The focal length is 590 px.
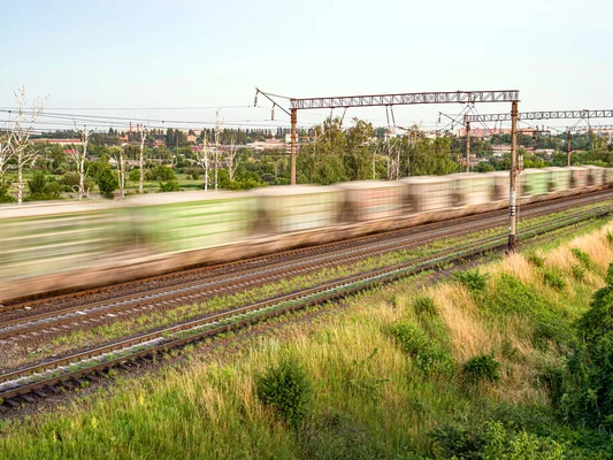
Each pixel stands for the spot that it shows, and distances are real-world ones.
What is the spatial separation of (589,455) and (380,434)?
106 inches

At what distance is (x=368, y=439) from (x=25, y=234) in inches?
463

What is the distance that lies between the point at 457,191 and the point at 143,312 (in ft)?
80.1

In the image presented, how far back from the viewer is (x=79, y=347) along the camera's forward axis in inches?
494

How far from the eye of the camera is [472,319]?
14450 mm

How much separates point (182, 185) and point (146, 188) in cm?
510

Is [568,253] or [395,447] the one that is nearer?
[395,447]

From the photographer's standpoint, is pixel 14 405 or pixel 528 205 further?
pixel 528 205

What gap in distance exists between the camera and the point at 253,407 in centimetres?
859

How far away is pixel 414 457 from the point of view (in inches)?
249

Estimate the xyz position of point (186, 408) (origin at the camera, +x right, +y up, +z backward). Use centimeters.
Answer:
(-171, -256, -849)

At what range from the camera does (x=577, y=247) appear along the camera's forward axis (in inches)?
894

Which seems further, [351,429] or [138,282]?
[138,282]

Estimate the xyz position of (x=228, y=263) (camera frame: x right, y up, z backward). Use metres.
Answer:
(-2.92, -1.27, -22.14)

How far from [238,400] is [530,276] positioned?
12.6 m

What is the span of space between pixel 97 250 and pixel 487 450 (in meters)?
14.1

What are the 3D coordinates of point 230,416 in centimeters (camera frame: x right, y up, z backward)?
(-106, -260, -823)

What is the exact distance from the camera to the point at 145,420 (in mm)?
8030

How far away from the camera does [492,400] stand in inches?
370

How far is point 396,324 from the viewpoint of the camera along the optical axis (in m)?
12.6

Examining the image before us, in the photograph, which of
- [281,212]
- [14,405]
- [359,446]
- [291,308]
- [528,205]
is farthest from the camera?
[528,205]

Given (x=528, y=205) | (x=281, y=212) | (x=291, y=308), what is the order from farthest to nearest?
1. (x=528, y=205)
2. (x=281, y=212)
3. (x=291, y=308)

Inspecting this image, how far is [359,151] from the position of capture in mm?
68148
